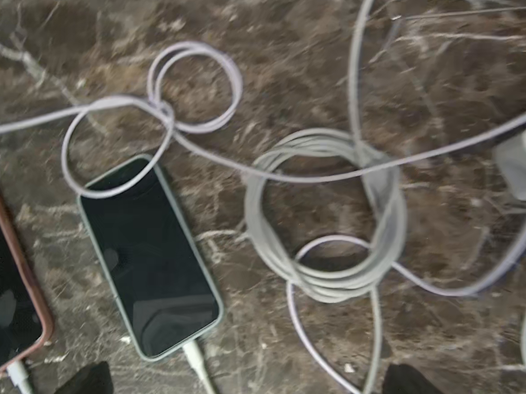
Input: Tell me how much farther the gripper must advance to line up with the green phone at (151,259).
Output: 13.7 cm
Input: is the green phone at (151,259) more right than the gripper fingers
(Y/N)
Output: N
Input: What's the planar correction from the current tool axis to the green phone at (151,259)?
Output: 7.6 cm to the left and 6.0 cm down
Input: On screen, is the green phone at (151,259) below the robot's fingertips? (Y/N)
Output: N
